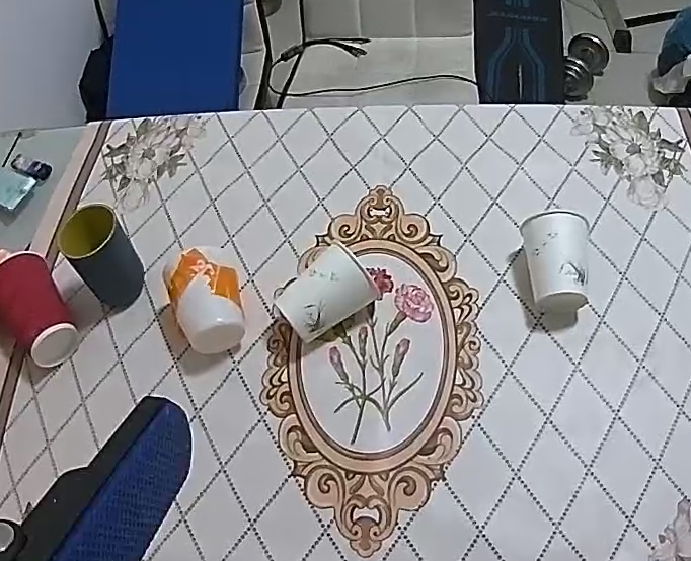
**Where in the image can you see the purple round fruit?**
I don't see any purple round fruit in this image.

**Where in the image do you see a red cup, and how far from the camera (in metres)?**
(31,307), 0.634 m

